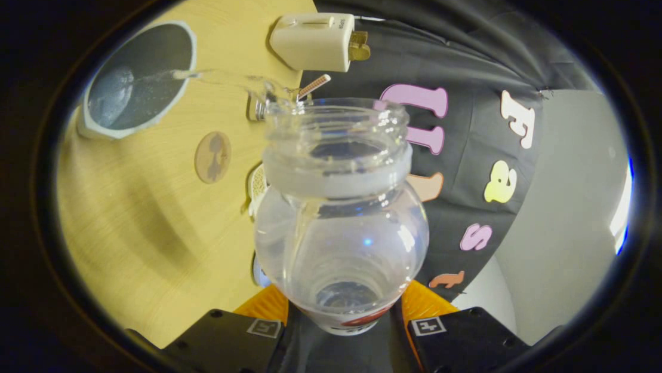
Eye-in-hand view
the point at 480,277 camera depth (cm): 120.8
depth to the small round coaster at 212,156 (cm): 26.3
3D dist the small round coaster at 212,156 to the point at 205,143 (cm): 2.9
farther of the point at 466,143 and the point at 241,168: point at 466,143
